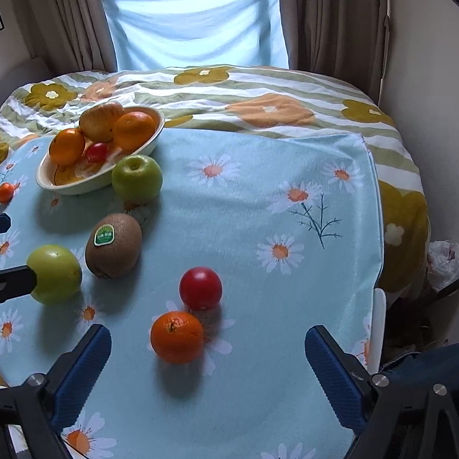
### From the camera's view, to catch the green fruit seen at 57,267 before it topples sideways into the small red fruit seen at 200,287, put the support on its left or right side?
right

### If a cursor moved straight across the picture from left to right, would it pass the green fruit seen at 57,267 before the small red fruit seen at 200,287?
yes

